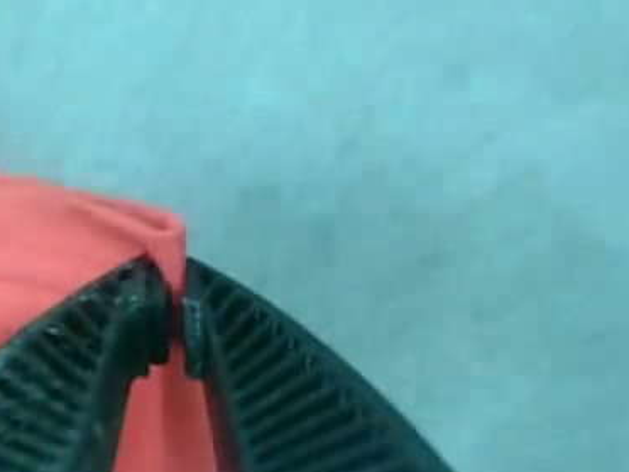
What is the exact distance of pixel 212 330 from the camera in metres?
0.12

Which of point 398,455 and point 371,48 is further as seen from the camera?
point 371,48

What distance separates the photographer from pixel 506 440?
0.34m

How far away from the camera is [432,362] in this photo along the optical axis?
33.7cm

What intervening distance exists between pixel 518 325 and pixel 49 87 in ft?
0.74

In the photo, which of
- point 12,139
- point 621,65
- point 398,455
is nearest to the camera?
point 398,455

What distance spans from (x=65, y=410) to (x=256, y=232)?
0.23m

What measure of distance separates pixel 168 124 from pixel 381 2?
11.6 centimetres

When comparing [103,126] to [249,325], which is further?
[103,126]

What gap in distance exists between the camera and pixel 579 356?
1.156ft

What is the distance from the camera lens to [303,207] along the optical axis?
1.096ft

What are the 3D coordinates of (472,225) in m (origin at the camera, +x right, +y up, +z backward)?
(0.069, 0.005, -0.350)

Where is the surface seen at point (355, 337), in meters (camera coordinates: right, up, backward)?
(0.017, -0.042, -0.331)

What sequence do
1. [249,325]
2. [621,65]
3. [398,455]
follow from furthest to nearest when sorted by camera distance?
1. [621,65]
2. [249,325]
3. [398,455]

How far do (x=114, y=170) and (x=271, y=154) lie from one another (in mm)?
69

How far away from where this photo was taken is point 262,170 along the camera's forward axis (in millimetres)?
332

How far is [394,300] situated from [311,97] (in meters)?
0.10

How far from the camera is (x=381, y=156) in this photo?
0.34m

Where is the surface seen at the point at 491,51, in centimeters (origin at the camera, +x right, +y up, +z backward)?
(8.1, 8.6, -36.4)

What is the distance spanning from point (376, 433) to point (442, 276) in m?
0.25

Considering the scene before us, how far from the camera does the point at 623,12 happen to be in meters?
0.38

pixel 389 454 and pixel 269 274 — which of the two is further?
pixel 269 274

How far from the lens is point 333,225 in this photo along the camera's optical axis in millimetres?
336
